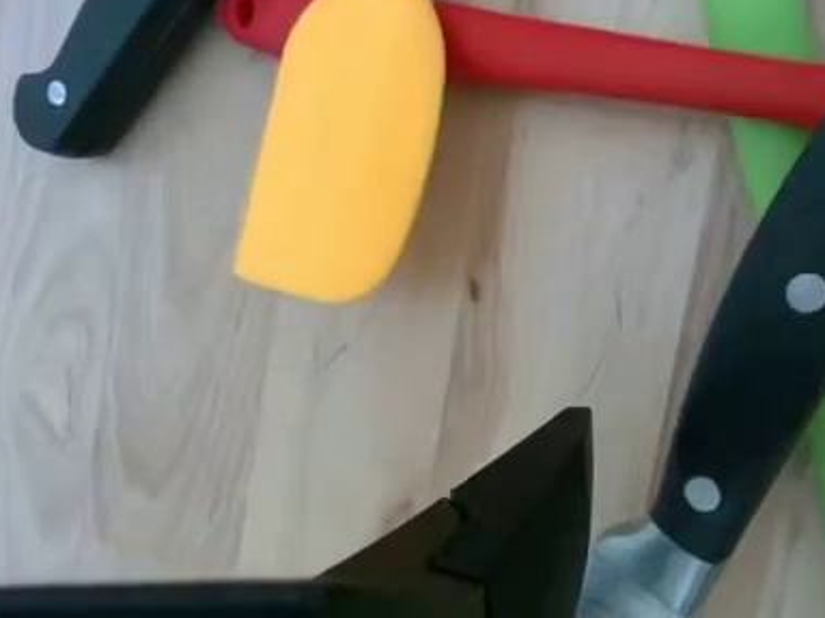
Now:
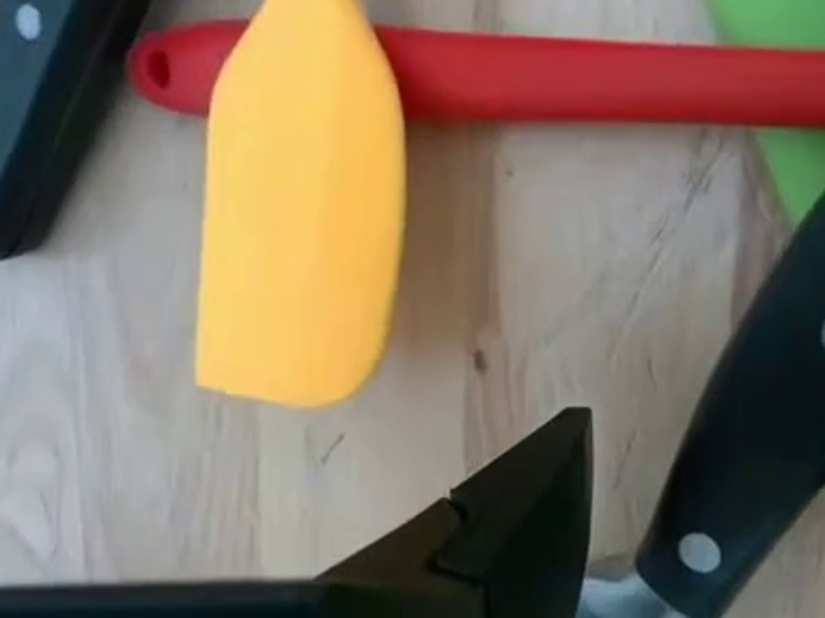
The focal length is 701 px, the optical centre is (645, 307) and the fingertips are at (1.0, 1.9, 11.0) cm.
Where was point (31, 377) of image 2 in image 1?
[79, 264]
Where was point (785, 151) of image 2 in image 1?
[753, 140]
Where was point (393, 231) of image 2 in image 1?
[422, 162]
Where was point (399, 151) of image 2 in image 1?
[437, 104]
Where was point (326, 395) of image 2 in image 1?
[343, 293]
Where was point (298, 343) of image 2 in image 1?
[327, 244]
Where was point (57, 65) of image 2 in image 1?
out of view
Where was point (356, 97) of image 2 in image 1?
[408, 55]
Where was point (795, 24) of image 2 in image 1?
[772, 37]
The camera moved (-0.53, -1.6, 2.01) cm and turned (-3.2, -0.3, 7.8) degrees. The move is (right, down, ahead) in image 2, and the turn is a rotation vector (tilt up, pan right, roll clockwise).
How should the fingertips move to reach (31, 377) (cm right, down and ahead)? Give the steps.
Match in image 1: (79, 264)
Lens distortion: small
Without the rotation = (79, 264) rotated by (3.2, 0.3, -7.8) degrees = (81, 302)
Shift in y = 302 - 377 = -75 px
Pixels from centre = 302 - 307 = -5 px
Depth = (focal length * move down - pixels from centre * move ahead) / shift = (701 * (-1.6) - (-5) * 2.01) / (-75) = (-1121.6 - (-10.05)) / (-75) = -1111.55 / (-75) = 14.8 cm
Right of the camera: about -13.2 cm
Down from the camera: about 1.5 cm
Offset = (right, down, depth) - fingertips = (-13.2, 1.5, 14.8) - (1.0, 1.9, 11.0) = (-14.2, -0.4, 3.8) cm
Between the fingers? no
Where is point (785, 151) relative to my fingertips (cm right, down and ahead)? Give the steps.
Match in image 1: (753, 140)
Lens distortion: small
Without the rotation = (753, 140) rotated by (3.2, 0.3, -7.8) degrees = (732, 84)
Shift in y = 84 - 151 = -67 px
Pixels from centre = 84 - 307 = -223 px
Depth = (focal length * move down - pixels from centre * move ahead) / shift = (701 * (-1.6) - (-223) * 2.01) / (-67) = (-1121.6 - (-448.23)) / (-67) = -673.37 / (-67) = 10.1 cm
Right of the camera = (x - centre x) * depth / focal length = (785 - 645) * 10.1 / 701 = 2.0 cm
Down from the camera = (y - centre y) * depth / focal length = (151 - 307) * 10.1 / 701 = -2.2 cm
Offset = (right, down, depth) - fingertips = (2.0, -2.2, 10.1) - (1.0, 1.9, 11.0) = (1.0, -4.1, -0.9) cm
Between the fingers? no
